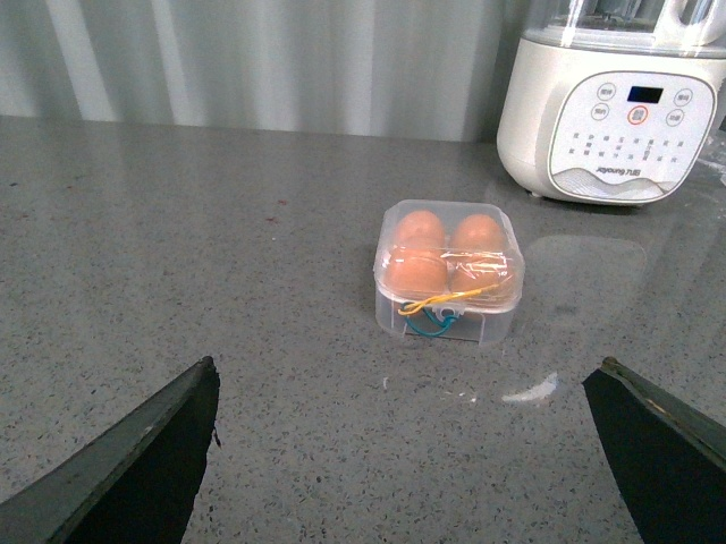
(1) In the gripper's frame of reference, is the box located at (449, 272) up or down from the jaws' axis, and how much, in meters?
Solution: down: 0.078 m
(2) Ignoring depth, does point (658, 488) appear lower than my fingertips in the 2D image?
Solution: yes
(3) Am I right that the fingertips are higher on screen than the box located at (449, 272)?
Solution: no
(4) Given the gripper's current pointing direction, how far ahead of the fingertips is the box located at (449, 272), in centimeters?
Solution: about 18.7 cm
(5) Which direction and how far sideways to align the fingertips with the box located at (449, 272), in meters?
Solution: right: 0.050 m
